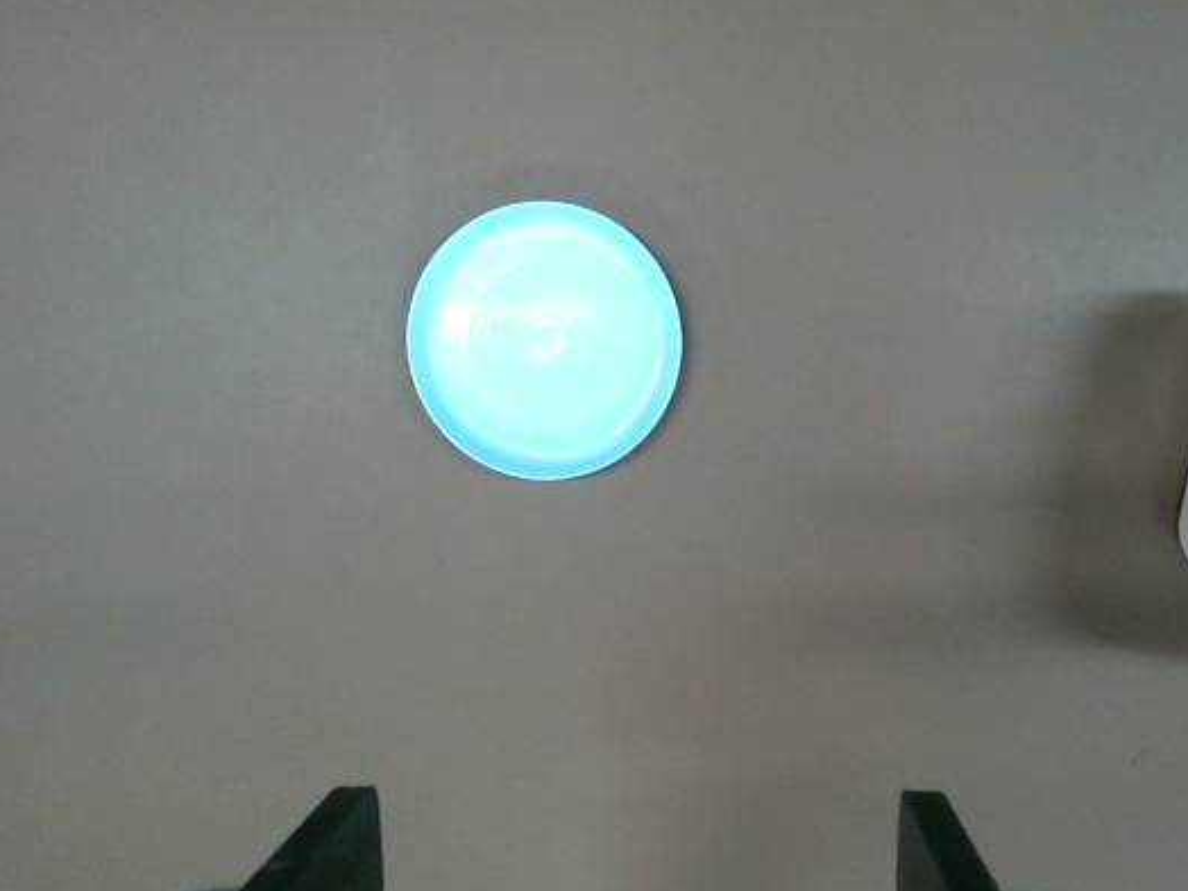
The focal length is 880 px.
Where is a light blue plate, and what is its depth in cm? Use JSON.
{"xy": [542, 329], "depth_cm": 60.4}
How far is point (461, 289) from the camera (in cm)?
59.8
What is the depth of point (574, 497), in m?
0.624
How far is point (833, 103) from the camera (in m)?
0.588
